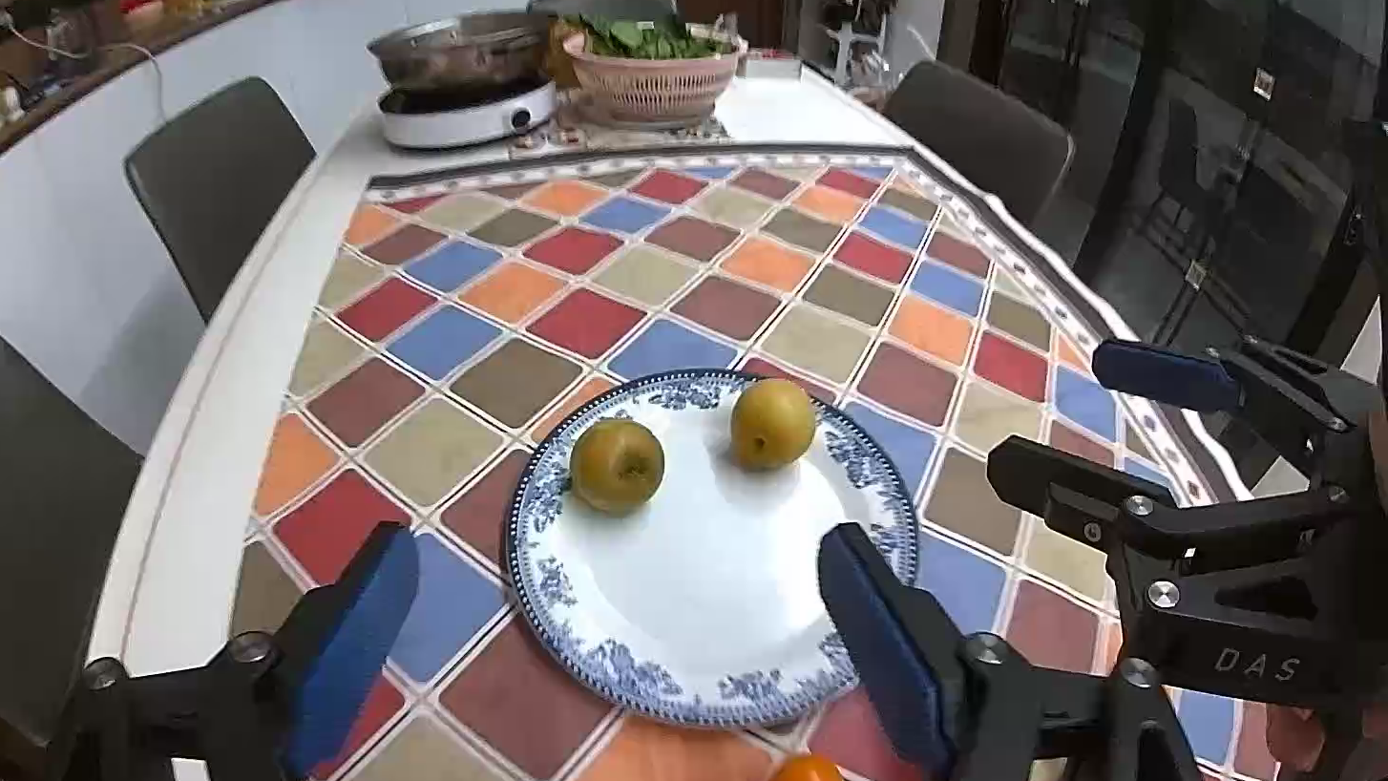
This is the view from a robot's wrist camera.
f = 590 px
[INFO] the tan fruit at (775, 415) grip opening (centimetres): 4.7
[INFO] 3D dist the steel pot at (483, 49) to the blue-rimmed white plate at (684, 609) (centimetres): 63.4
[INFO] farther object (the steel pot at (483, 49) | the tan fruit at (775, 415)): steel pot
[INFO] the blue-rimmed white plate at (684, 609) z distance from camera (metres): 0.270
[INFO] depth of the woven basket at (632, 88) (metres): 0.673
